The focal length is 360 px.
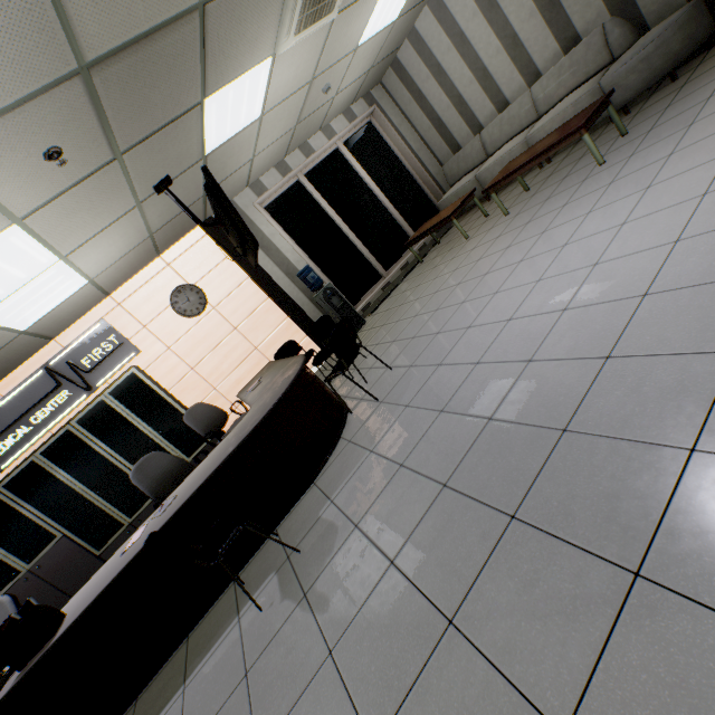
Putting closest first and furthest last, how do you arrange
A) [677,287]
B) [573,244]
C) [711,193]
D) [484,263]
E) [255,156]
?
1. [677,287]
2. [711,193]
3. [573,244]
4. [484,263]
5. [255,156]

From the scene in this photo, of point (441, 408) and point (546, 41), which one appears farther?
point (546, 41)

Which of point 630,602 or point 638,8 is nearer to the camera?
point 630,602

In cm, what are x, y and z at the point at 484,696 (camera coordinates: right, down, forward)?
(42, 112, 118)

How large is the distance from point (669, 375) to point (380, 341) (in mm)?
3867

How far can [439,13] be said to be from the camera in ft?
20.1

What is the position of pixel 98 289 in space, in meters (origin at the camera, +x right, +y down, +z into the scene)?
(-3.76, -0.98, 5.20)

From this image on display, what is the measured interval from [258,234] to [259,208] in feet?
1.57

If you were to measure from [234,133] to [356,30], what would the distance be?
7.49 ft

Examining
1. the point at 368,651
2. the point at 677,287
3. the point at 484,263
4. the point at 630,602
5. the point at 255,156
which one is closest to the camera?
the point at 630,602

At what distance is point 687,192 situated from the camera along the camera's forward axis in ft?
8.19

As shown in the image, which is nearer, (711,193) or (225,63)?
(711,193)

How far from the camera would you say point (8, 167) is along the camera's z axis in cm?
247

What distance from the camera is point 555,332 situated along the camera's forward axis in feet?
7.82

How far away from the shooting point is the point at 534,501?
1.58m

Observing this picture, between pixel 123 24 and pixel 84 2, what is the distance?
1.01ft

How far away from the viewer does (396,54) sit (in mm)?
7023

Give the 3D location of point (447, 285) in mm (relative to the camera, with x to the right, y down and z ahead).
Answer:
(1247, -999, 4957)

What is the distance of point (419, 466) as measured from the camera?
236cm

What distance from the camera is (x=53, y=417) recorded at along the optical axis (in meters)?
5.32

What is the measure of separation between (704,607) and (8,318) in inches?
229

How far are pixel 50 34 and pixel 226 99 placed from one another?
2.08 m

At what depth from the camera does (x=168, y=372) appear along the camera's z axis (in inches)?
235
